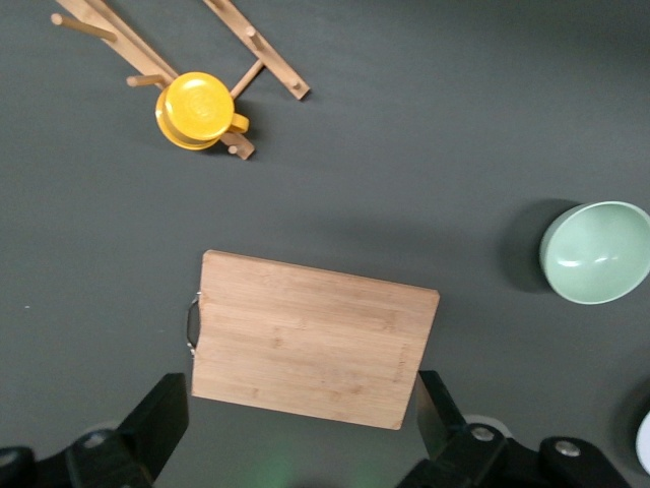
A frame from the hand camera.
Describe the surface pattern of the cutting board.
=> It has a light wood grain with fine lines running along its length.
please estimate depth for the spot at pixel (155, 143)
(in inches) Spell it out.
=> Twenty inches.
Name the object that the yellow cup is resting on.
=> a wooden rack with pegs
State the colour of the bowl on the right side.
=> pale mint green
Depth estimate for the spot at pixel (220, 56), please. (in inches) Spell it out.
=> Nineteen inches.
